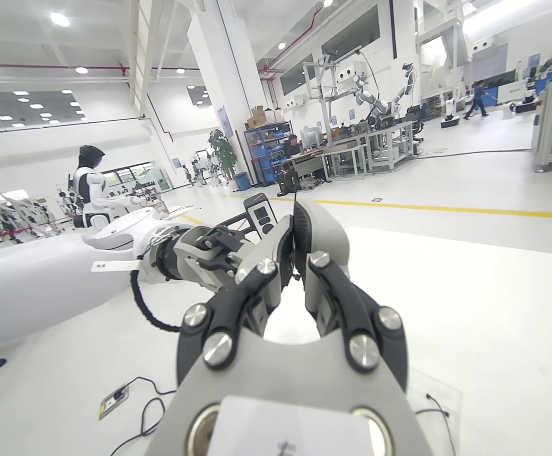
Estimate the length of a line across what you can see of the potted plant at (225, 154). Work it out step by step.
Real span ≈ 126.3 cm
Endpoints: (213, 131), (234, 171)
Span in pixels = √((234 - 213)² + (171 - 131)²) = 45 px
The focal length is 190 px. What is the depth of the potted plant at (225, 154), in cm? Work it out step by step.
Distance = focal length · real span / span in pixels = 190 · 126.3 / 45 = 533.3 cm
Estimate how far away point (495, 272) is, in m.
0.408
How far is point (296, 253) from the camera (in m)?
0.114
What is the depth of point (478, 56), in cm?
482.9
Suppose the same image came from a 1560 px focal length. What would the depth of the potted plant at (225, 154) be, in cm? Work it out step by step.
Distance = focal length · real span / span in pixels = 1560 · 126.3 / 45 = 4378.4 cm
